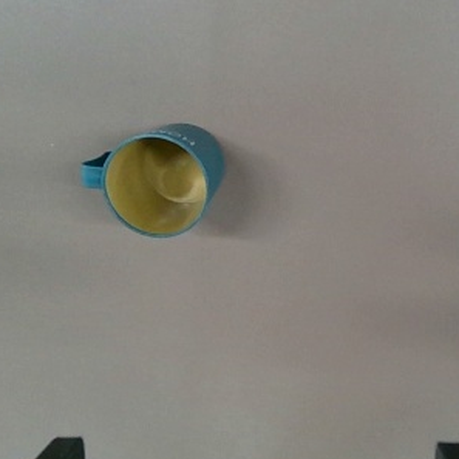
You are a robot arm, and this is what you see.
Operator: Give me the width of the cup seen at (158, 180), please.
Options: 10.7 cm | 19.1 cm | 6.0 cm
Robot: 10.7 cm
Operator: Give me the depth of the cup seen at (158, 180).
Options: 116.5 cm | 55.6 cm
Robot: 55.6 cm
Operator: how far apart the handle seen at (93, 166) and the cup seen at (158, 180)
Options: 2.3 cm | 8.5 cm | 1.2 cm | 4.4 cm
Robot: 8.5 cm
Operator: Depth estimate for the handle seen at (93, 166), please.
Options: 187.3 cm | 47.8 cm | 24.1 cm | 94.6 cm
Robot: 47.8 cm
